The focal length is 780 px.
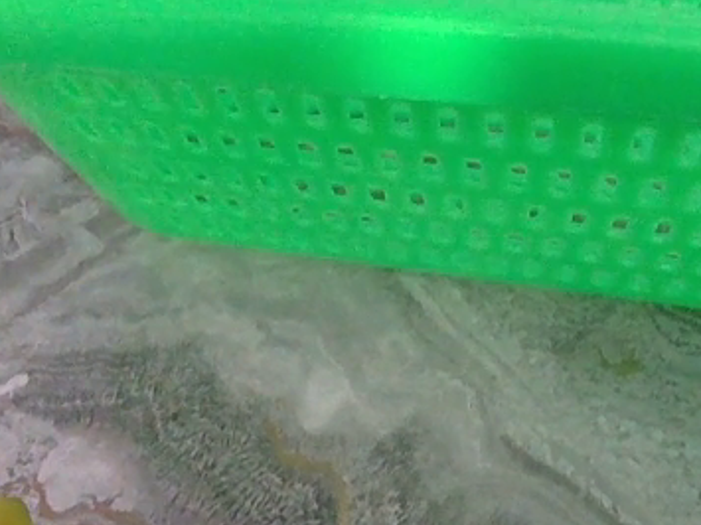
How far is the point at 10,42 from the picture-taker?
0.106 m

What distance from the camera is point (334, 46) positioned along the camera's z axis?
0.096 metres

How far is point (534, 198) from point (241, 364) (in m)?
0.079

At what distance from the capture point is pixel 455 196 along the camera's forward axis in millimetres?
144

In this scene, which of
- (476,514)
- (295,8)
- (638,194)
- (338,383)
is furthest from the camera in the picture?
(338,383)

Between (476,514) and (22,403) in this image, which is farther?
(22,403)

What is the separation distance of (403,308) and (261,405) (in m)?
0.039

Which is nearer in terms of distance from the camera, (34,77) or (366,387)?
(34,77)

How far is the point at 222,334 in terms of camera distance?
0.185m

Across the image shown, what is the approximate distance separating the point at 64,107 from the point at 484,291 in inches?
3.86

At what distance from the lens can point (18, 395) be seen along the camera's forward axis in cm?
18.2

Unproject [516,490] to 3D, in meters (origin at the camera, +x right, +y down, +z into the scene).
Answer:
(0.033, 0.046, 0.154)

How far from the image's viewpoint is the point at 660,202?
0.428 feet

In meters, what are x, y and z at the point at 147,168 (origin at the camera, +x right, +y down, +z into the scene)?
(-0.041, -0.019, 0.160)

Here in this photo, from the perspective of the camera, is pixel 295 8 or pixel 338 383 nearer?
pixel 295 8

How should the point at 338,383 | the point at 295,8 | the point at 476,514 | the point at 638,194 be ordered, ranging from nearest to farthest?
the point at 295,8, the point at 638,194, the point at 476,514, the point at 338,383

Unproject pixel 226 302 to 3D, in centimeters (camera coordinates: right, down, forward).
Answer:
(-3.0, 1.0, 19.0)

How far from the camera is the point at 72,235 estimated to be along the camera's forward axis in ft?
0.684

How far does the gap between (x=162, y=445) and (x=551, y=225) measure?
0.309 ft

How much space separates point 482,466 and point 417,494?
0.047 feet

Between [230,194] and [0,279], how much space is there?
0.077 meters

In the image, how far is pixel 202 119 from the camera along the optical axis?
5.38 inches

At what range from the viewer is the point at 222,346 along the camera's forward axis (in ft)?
0.600
